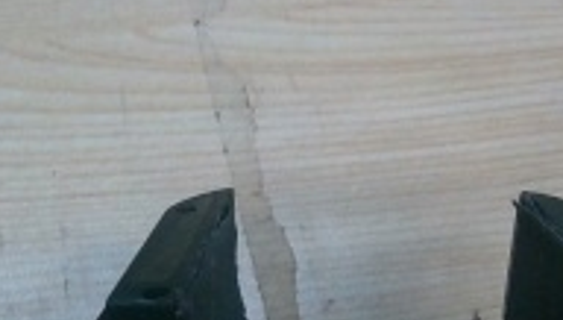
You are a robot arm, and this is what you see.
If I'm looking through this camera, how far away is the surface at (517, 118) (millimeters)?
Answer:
roughly 154 mm
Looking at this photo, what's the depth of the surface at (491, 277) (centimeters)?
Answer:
roughly 12.9 cm
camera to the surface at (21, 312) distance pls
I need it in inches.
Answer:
roughly 4.9 in
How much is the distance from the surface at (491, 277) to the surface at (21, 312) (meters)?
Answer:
roughly 0.094 m
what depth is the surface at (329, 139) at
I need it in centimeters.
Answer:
roughly 14.9 cm
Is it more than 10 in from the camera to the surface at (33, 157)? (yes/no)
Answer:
no
